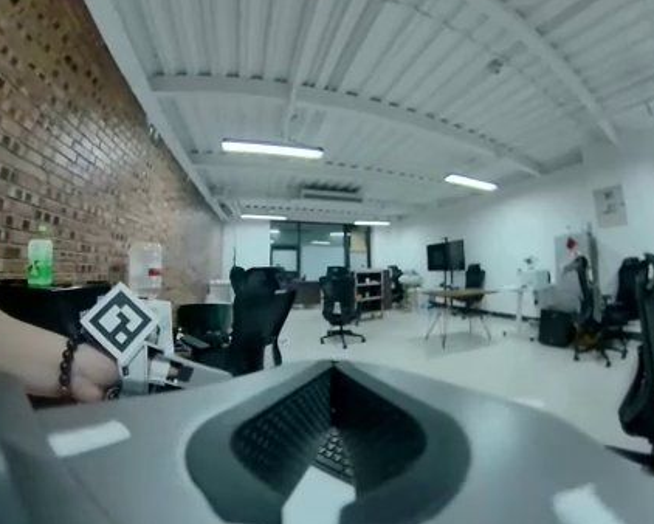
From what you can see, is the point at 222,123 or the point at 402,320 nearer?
the point at 222,123

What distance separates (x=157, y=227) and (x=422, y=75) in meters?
2.989

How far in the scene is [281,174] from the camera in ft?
13.329

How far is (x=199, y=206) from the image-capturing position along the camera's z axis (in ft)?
12.118

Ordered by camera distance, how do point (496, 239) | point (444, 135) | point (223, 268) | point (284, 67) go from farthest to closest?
1. point (223, 268)
2. point (496, 239)
3. point (444, 135)
4. point (284, 67)

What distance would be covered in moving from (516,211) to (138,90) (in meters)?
5.497

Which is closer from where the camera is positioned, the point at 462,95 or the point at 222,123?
the point at 462,95

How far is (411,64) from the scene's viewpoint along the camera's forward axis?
5.207 feet

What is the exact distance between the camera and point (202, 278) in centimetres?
410.8

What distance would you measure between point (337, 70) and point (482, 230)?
13.727 ft

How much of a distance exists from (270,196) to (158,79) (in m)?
3.296

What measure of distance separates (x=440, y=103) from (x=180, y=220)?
3.475 m

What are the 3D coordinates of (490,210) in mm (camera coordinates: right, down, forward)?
(3323, -1032, 4095)

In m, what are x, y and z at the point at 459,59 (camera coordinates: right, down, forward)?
(1.132, -1.728, 1.433)

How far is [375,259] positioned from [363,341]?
2.410 meters

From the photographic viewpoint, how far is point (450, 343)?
290.0 centimetres

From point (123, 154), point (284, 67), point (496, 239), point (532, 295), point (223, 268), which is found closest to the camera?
point (123, 154)

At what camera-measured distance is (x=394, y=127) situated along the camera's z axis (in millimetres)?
2611

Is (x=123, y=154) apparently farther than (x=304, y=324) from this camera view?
No

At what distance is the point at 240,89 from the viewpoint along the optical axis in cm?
175.6

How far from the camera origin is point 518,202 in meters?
3.510

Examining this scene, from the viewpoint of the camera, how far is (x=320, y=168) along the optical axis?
3.735 m

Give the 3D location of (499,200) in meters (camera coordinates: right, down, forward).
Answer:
(3.417, -1.186, 3.891)
